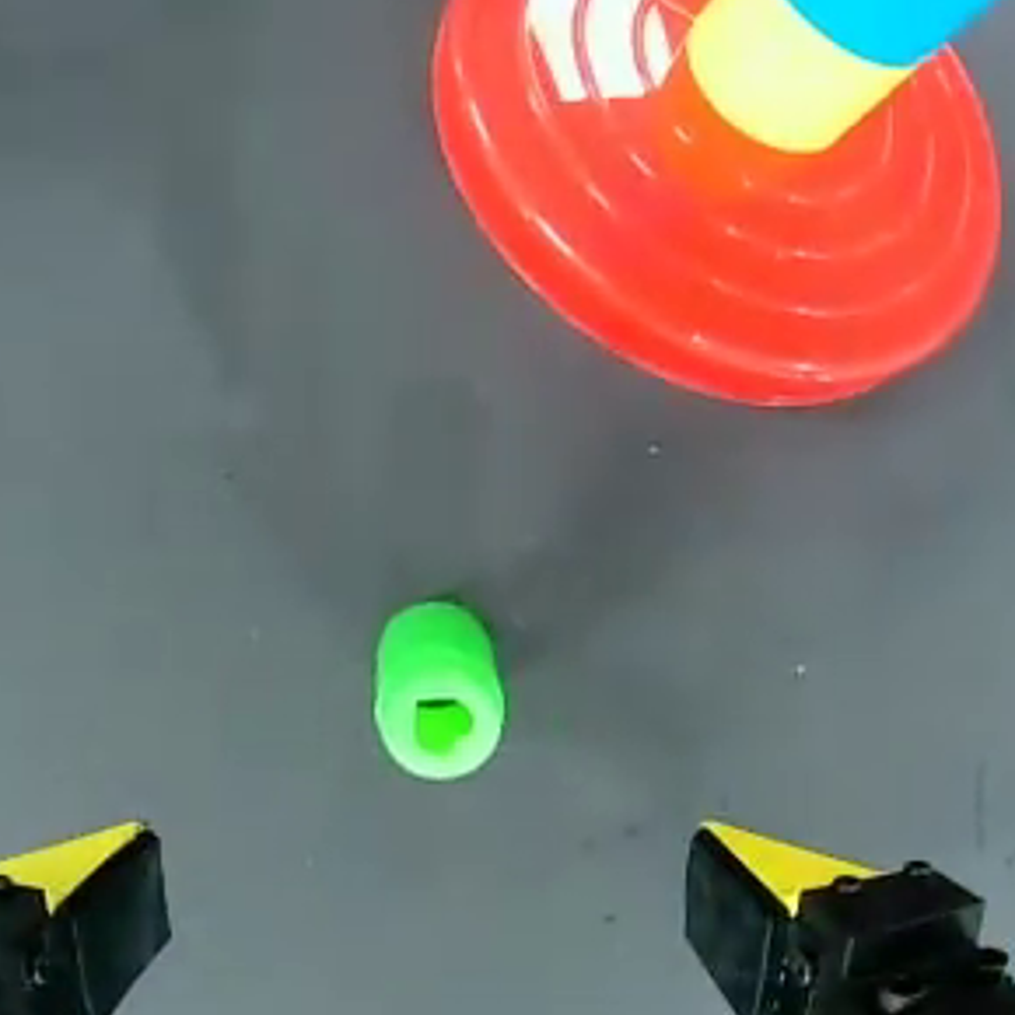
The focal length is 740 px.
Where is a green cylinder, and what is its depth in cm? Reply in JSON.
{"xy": [435, 687], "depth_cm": 12.7}
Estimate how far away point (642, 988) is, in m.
0.198
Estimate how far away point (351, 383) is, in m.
0.174
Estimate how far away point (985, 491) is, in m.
0.181
